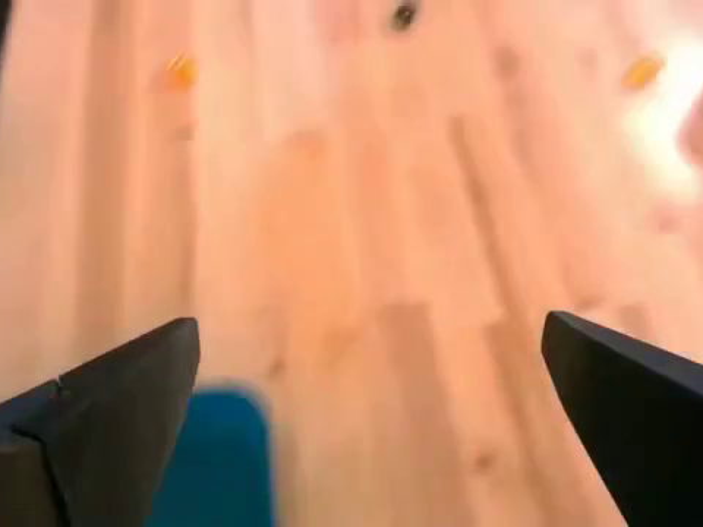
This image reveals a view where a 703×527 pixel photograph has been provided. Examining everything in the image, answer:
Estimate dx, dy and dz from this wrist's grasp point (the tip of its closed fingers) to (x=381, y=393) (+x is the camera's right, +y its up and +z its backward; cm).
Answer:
(0.9, -5.3, -15.3)

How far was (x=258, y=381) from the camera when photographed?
0.261 m

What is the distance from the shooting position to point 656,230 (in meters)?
0.316

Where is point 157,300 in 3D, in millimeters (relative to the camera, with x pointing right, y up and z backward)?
(-114, -22, -276)

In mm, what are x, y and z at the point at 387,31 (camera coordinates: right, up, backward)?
(28, 184, -378)

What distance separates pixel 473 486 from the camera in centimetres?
24.6

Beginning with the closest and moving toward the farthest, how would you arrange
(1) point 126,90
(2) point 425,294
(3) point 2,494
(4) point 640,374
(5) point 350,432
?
(3) point 2,494 < (4) point 640,374 < (5) point 350,432 < (2) point 425,294 < (1) point 126,90

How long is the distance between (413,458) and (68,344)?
200 mm

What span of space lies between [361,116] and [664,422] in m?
0.298

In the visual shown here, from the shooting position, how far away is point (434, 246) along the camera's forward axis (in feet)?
0.990

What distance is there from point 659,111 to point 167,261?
366 millimetres

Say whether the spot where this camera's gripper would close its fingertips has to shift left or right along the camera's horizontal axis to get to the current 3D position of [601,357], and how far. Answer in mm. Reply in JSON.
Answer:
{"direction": "right", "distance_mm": 39}

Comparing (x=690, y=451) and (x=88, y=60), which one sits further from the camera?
(x=88, y=60)

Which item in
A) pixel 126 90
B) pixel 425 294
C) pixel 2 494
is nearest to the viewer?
pixel 2 494

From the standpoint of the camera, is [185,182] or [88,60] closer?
[185,182]

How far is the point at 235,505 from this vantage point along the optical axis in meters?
0.232

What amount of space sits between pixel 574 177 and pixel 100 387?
331 mm

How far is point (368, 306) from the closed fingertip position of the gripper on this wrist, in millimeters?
174

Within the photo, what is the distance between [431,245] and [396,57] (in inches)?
6.32

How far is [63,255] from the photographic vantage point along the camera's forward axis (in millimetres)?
284

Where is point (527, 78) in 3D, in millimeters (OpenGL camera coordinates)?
(134, 141, -365)

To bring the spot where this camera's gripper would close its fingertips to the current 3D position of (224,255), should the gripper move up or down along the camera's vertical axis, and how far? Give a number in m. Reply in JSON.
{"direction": "up", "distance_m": 0.023}

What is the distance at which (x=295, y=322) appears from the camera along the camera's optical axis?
0.905 feet

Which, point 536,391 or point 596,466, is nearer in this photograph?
point 596,466

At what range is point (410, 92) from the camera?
1.156 feet

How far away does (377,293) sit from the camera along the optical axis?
0.286 meters

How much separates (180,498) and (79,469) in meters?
0.199
